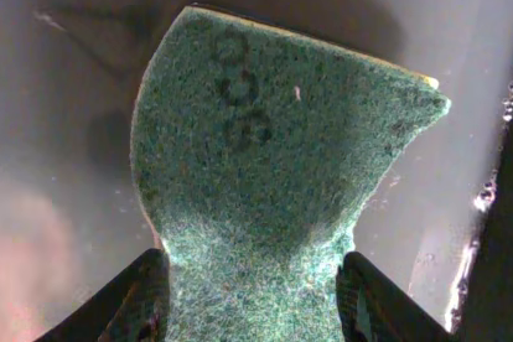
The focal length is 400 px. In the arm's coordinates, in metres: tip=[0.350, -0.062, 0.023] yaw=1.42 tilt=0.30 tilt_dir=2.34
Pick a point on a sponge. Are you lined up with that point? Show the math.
Sponge: at (263, 165)
Where the gripper would land: (244, 255)
Gap right in the image ~ 0.005 m
Gap up in the image ~ 0.023 m
Image right, in the arm's axes = (cos(yaw), sin(yaw)) = (cos(1.42), sin(1.42)) = (0.150, 0.989)
Image up, in the arm's axes = (-sin(yaw), cos(yaw)) = (-0.989, 0.150)
Move = gap right * image right + gap up * image up = 0.005 * (0.150, 0.989) + 0.023 * (-0.989, 0.150) = (-0.022, 0.008) m
Target = tip + move = (0.350, -0.062) + (-0.022, 0.008) = (0.328, -0.054) m
Distance to move = sqrt((-0.022)**2 + 0.008**2) = 0.023 m
Lined up (within 0.02 m)? 0.023 >= 0.02, so no
